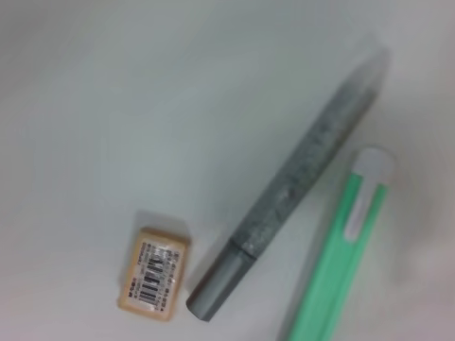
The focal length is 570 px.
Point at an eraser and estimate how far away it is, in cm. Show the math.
Position in the image: (154, 275)
Edge pixels: (143, 314), (166, 233)
Apparent span = sqrt((166 - 143)^2 + (314 - 233)^2) = 84 px
True span ≈ 3.2 cm
Depth = focal length * true span / apparent span = 570 * 3.2 / 84 = 21.7 cm
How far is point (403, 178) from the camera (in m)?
0.232
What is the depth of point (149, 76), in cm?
24.8
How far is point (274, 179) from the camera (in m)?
0.231
